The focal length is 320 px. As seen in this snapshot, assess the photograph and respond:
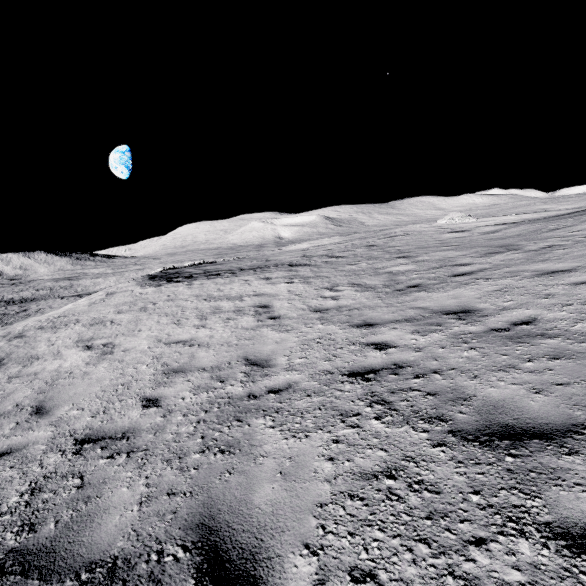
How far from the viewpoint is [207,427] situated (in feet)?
14.3

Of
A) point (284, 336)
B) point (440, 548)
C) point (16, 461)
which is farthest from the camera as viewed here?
point (284, 336)

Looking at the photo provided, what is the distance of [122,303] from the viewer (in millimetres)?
15377

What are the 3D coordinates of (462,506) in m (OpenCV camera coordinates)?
(1.20, 1.51, 2.19)

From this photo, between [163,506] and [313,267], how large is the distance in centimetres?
1242

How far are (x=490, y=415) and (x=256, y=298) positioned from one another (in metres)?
8.92

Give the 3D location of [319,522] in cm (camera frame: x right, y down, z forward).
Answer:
(20, 176, 241)

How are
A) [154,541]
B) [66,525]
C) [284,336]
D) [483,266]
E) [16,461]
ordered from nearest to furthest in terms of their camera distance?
[154,541], [66,525], [16,461], [284,336], [483,266]

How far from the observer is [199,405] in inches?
202

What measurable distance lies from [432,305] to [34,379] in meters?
9.80

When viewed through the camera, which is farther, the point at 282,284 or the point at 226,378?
the point at 282,284

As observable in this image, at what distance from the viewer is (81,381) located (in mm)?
7301

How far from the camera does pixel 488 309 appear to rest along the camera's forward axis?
601cm

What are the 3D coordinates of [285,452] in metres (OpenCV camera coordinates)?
(-0.08, 1.71, 3.39)

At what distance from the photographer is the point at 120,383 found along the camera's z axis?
6718 mm

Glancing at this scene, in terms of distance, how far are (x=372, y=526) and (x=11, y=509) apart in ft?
12.6

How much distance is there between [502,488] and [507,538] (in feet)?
1.32

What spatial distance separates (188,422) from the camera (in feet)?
15.2

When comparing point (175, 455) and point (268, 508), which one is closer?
point (268, 508)

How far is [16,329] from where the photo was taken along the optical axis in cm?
1717

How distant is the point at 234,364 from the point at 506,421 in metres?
4.77

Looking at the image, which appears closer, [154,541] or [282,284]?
[154,541]

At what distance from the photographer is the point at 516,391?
3.34 metres
